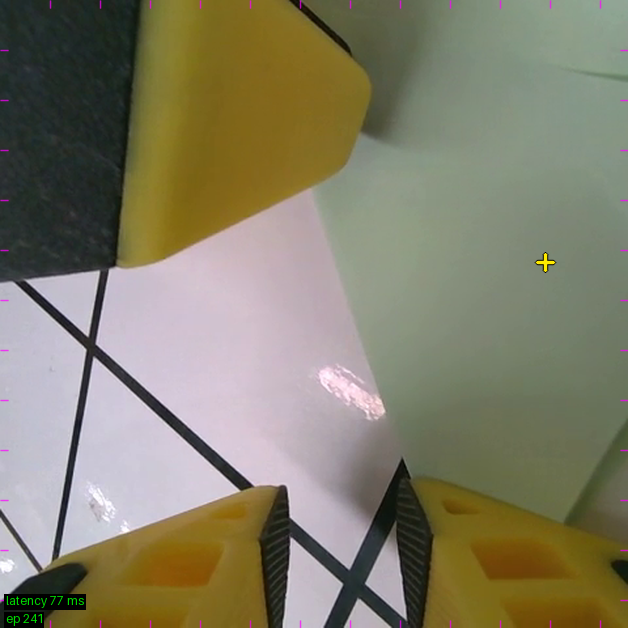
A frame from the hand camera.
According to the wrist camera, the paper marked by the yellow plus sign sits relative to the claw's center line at 0.05 m up.
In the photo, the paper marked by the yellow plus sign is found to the right of the gripper.
